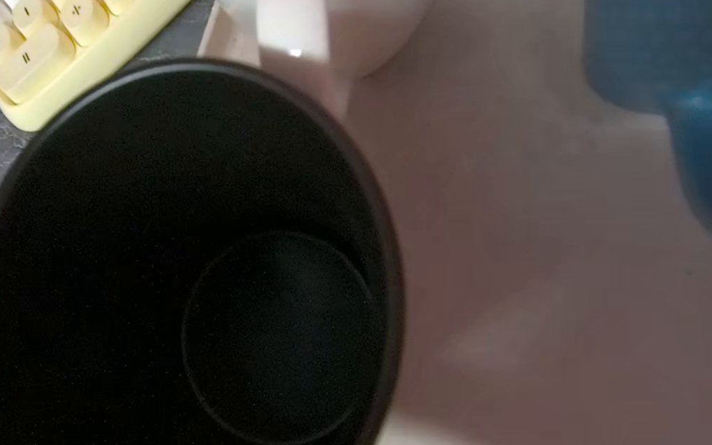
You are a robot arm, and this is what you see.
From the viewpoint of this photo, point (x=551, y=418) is 15.3 centimetres away.
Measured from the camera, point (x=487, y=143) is 17.6 centimetres away.
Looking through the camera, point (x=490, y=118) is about 17.8 centimetres away.
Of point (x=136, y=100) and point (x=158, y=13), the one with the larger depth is point (x=158, y=13).
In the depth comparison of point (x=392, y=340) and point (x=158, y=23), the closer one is point (x=392, y=340).
